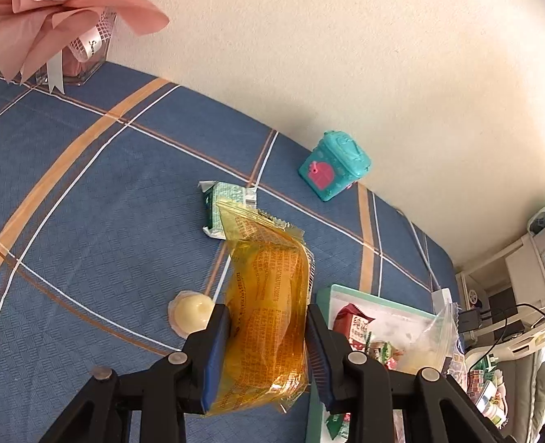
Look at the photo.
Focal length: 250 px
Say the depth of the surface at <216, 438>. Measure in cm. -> 15.6cm.
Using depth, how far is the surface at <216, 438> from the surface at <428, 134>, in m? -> Somewhere around 0.534m.
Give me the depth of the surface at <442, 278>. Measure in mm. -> 509mm, roughly.
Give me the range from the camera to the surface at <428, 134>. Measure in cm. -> 37.6cm or so.
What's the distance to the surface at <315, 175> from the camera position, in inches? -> 14.9in from the camera.
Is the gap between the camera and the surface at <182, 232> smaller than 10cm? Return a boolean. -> False
